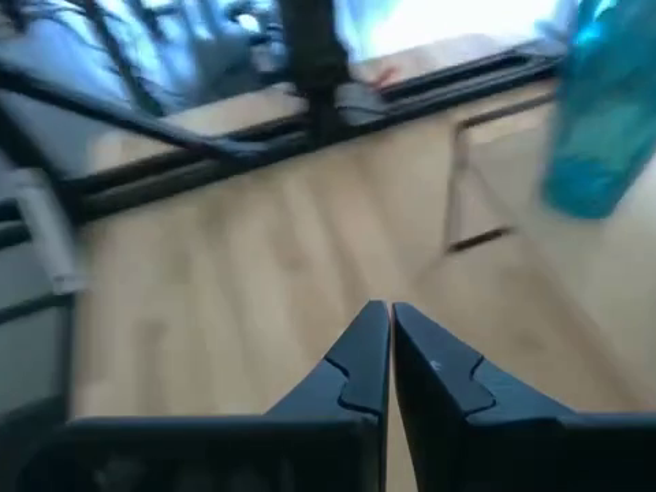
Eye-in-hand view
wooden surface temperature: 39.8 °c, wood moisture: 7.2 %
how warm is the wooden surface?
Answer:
39.8 °c
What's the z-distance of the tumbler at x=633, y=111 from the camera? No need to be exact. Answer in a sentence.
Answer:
I'd say 26 cm.
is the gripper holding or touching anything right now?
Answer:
no, nothing
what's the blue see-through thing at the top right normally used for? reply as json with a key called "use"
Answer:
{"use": "holding drinks"}
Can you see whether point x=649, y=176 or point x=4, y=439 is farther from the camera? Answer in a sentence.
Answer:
Point x=4, y=439 is further away.
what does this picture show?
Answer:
a blurry view from a gripper over a light wooden surface, with black bars along the far side and a translucent blue container at the top right.
